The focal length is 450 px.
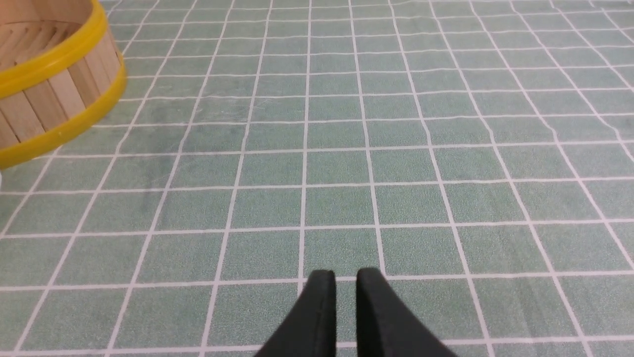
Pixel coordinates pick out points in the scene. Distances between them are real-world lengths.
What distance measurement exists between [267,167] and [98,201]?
12.2 cm

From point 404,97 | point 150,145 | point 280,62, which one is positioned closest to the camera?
point 150,145

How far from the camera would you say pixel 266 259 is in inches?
10.98

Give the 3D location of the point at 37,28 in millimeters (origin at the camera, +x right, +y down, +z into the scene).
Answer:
(-304, -167, 473)

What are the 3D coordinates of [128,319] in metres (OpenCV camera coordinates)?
(-0.110, 0.074, 0.251)

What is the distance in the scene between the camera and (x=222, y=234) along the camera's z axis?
295mm

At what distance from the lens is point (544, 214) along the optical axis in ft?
0.99

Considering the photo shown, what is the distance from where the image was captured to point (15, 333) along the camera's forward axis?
0.806 ft

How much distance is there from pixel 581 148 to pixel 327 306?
32.9 centimetres

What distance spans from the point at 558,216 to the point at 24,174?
39.1 cm

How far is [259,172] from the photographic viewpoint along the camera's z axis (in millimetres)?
341

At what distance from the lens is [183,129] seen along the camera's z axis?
0.39 metres

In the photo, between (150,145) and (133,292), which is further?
(150,145)

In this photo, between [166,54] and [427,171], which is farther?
[166,54]

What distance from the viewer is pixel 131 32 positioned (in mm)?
534

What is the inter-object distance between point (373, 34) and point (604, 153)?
0.28 metres

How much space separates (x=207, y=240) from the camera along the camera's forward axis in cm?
29.2

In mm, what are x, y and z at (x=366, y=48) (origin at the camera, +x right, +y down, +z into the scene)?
(43, -150, 489)

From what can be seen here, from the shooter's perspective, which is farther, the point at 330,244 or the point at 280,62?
the point at 280,62

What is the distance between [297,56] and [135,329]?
0.33 meters

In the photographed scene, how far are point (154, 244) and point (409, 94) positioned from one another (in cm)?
25.7

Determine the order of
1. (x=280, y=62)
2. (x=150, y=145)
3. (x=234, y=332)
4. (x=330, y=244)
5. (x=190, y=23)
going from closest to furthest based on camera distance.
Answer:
(x=234, y=332) < (x=330, y=244) < (x=150, y=145) < (x=280, y=62) < (x=190, y=23)

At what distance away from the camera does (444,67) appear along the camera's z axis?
45.4cm
